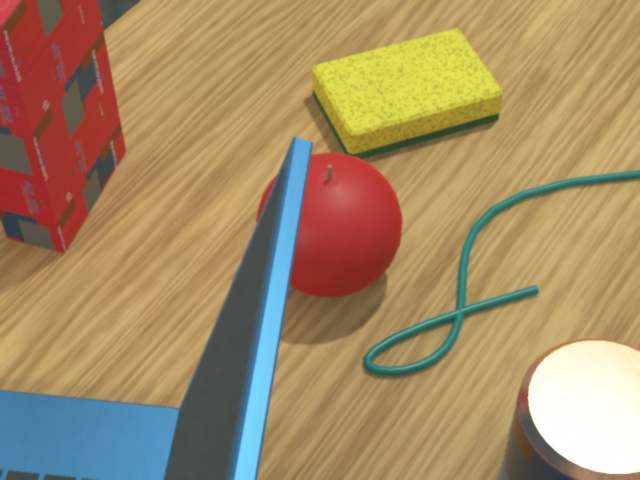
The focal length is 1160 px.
sensor-to-sponge located at (405, 94) distance: 74 centimetres
measured depth of the spot at (130, 312): 66 centimetres
less depth (the spot at (145, 354) vs the spot at (241, 453)): The spot at (241, 453)
range to the spot at (616, 331): 65 centimetres
